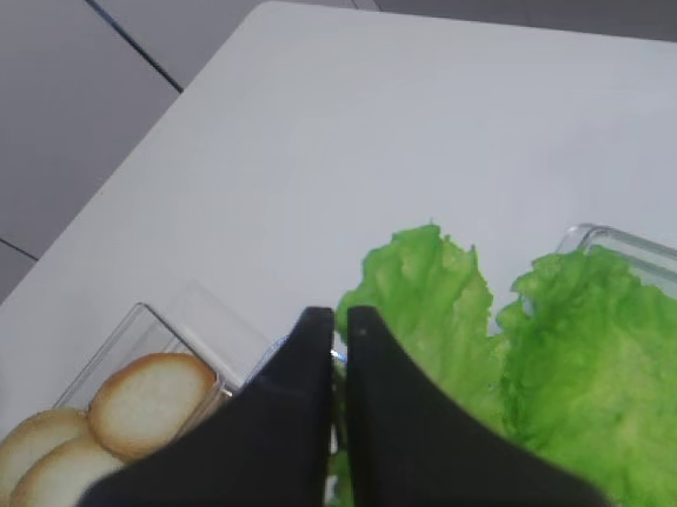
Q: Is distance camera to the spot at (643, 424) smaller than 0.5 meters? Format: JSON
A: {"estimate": true}
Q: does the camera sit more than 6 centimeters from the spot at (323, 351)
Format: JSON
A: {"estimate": true}
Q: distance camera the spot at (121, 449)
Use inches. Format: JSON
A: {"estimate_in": 16.1}
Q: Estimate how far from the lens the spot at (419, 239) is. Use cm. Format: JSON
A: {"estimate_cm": 16.3}
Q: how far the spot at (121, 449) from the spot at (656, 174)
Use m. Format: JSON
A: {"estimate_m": 0.403}
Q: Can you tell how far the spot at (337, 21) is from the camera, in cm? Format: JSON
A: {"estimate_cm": 64.5}
